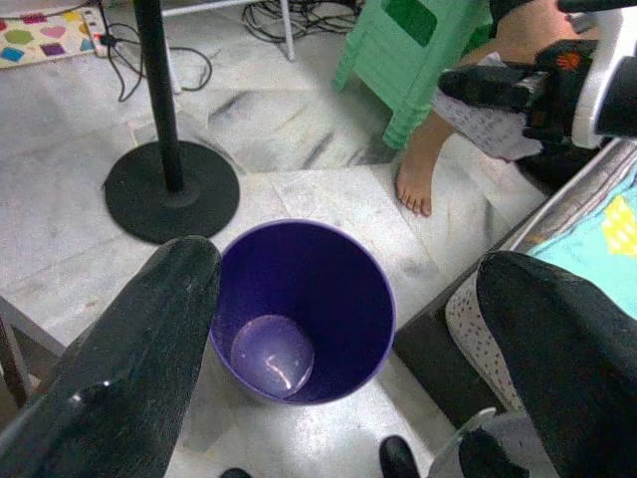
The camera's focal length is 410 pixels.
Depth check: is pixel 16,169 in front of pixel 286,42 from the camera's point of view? Yes.
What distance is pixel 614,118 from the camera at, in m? 0.229 meters.
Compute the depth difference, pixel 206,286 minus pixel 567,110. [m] -0.159 meters.
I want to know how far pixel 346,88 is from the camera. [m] 1.225 meters.
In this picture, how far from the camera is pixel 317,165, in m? 1.042 meters.
